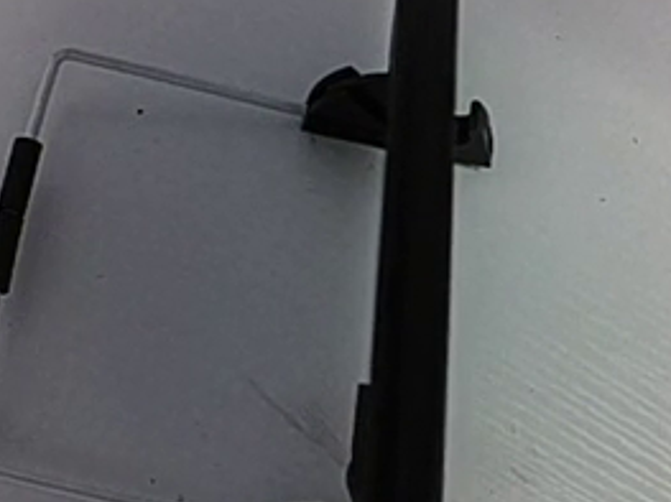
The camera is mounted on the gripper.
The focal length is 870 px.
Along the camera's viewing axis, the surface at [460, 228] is 32.9 centimetres out.
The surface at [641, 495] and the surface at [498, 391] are 6.7 centimetres apart.
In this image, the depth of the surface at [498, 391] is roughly 30.3 centimetres.
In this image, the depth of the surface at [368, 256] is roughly 31.7 centimetres.
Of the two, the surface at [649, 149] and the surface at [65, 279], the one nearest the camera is the surface at [65, 279].
